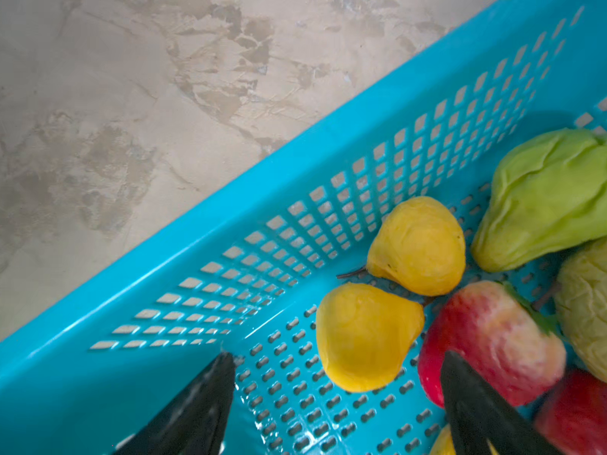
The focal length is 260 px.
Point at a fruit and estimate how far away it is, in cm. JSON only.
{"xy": [368, 321], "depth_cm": 13.1}
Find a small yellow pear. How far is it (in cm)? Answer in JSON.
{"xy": [416, 254], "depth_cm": 13.6}
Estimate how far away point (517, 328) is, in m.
0.123
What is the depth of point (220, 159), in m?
0.215
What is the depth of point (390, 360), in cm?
13.1
